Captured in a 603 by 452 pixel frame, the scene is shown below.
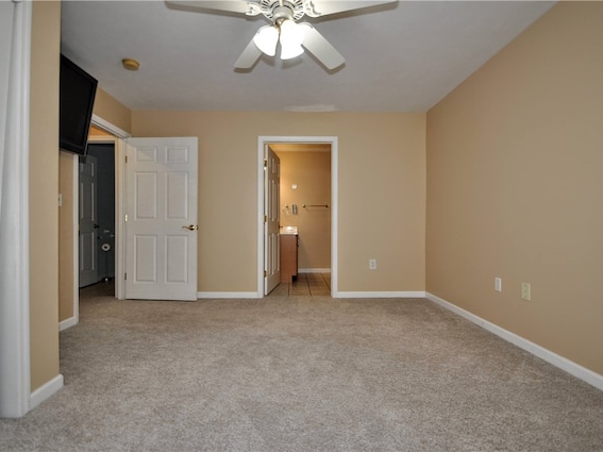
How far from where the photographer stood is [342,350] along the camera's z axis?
7.66ft

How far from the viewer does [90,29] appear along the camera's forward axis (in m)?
2.26

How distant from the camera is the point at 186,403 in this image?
161 cm

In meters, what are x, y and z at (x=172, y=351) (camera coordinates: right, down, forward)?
(-0.93, 0.91, 2.27)

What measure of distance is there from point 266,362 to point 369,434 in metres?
0.90

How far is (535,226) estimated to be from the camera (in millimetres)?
2282

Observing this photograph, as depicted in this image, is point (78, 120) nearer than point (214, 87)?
Yes

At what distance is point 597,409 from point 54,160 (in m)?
3.10

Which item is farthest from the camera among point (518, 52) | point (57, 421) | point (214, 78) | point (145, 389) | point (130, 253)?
point (130, 253)

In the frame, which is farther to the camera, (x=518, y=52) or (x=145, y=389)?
(x=518, y=52)

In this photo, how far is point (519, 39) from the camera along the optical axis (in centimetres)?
240

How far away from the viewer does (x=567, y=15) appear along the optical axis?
201cm

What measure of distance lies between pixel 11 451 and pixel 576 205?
3.09 metres

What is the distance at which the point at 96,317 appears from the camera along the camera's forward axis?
3103mm

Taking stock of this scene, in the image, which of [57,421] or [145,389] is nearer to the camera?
[57,421]

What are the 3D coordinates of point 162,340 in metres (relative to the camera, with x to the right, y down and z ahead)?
(-1.11, 0.91, 2.49)

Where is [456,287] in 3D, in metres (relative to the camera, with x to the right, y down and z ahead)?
(1.62, 0.64, 3.34)

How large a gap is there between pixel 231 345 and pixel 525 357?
2096 mm

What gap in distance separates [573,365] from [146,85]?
4.19m

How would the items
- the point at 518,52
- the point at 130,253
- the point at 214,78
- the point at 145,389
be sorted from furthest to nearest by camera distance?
1. the point at 130,253
2. the point at 214,78
3. the point at 518,52
4. the point at 145,389

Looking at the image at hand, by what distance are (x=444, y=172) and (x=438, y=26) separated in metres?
1.69

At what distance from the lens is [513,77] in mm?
2481

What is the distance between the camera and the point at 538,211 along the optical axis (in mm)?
2251
